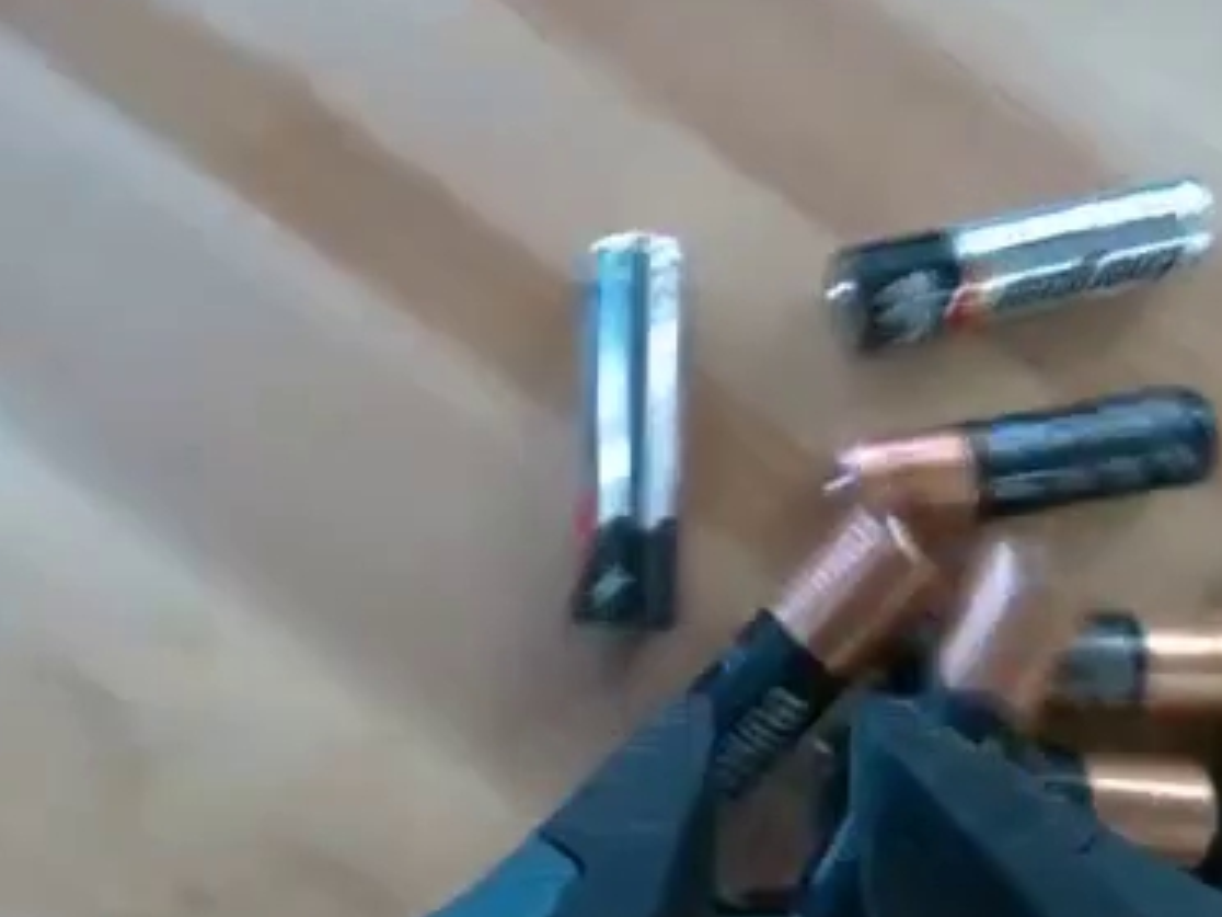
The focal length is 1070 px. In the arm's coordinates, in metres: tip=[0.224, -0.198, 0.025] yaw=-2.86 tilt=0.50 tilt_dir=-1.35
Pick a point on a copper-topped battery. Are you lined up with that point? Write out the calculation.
Copper-topped battery: at (816, 622)
Where the gripper would land: (775, 735)
Error right in the image ≈ 0.005 m
Error up in the image ≈ 0.014 m
Image right, in the arm's axes = (cos(yaw), sin(yaw)) = (cos(-2.86), sin(-2.86)) = (-0.961, -0.278)
Image up, in the arm's axes = (-sin(yaw), cos(yaw)) = (0.278, -0.961)
Move = error right × image right + error up × image up = 0.005 × (-0.961, -0.278) + 0.014 × (0.278, -0.961) = (-0.001, -0.015) m
Goal = tip + move = (0.224, -0.198) + (-0.001, -0.015) = (0.223, -0.213) m
Length of the move = √((-0.001)² + (-0.015)²) = 0.015 m
Lined up (within 0.02 m)? 0.015 < 0.02, so yes
